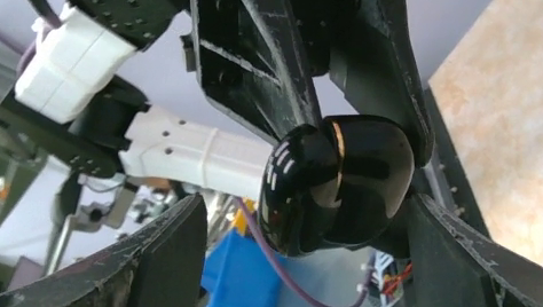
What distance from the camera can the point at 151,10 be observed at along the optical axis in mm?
303

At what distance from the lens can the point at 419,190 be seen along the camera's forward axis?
1.906 feet

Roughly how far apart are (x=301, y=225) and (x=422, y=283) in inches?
1.45

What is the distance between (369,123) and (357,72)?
0.162 feet

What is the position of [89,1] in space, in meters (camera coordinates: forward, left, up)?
(0.316, 0.112, 0.095)

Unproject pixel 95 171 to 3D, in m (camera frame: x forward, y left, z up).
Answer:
(0.520, 0.176, -0.017)

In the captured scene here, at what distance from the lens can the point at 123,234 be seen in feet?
3.339

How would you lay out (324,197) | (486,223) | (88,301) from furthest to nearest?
(486,223) > (324,197) > (88,301)

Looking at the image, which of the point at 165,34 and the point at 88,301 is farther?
the point at 165,34

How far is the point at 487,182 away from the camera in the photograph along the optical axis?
0.490 metres

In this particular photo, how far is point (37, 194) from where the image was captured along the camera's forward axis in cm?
361.3

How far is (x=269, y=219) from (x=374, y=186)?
0.107ft

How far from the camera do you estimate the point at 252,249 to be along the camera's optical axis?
0.878 metres

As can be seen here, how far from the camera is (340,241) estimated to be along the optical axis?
150 mm

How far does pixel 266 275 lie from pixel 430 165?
0.392 m

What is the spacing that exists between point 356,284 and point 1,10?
0.653 m

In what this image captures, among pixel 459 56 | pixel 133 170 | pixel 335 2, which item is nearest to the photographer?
pixel 335 2

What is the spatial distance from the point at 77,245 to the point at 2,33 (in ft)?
1.397

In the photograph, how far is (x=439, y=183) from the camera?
1.862ft

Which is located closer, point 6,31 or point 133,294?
point 133,294

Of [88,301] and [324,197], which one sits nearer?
[88,301]

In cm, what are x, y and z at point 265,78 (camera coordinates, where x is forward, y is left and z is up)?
(17.6, 0.2, 2.7)

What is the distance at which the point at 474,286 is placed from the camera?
0.286 ft
